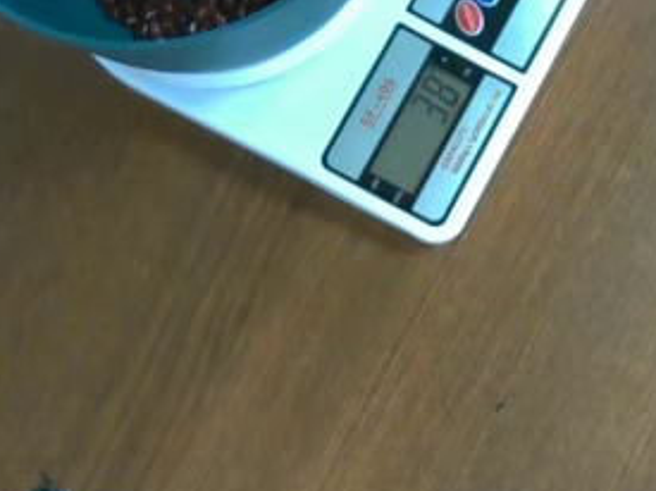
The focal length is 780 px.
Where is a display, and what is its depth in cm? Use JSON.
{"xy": [435, 103], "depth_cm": 31.7}
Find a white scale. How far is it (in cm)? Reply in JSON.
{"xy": [382, 110], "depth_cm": 31.5}
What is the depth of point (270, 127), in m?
0.314
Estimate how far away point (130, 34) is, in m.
0.302
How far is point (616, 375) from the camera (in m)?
0.314
